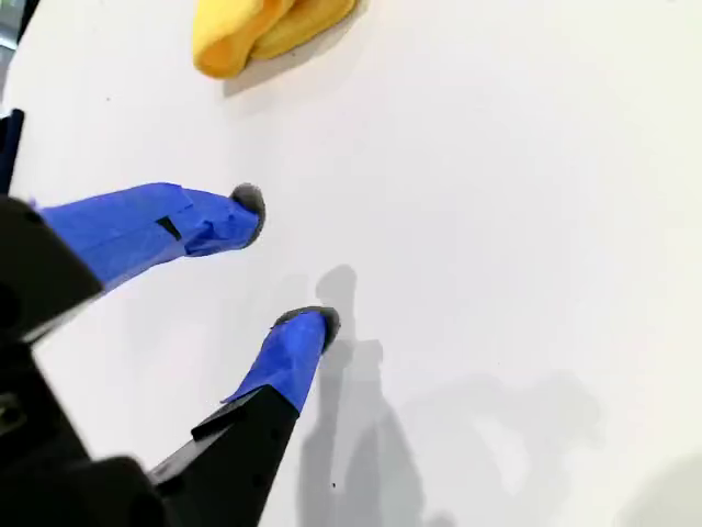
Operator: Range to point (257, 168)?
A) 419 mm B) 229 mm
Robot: B
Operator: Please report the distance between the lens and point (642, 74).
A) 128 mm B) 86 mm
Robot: A
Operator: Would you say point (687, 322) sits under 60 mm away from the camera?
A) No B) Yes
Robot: A
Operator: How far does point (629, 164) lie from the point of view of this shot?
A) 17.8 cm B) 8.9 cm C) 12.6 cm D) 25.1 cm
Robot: C
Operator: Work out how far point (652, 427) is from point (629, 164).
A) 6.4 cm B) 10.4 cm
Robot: A
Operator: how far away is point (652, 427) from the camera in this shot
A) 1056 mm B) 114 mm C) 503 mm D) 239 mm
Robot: B
